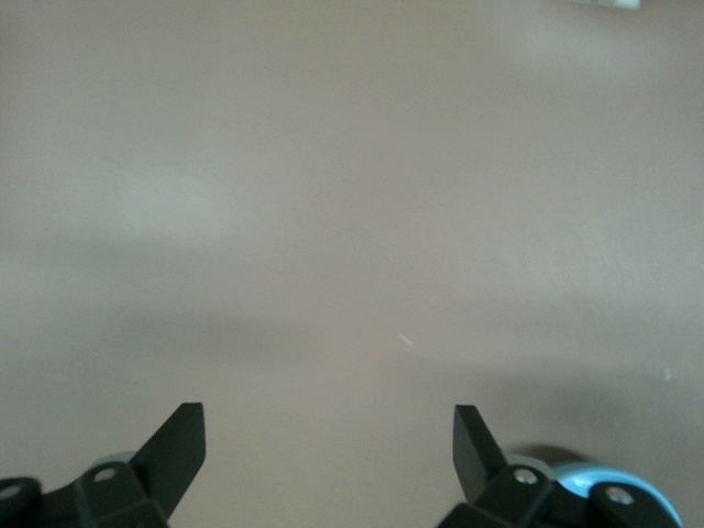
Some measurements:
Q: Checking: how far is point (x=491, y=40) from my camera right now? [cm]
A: 38.6
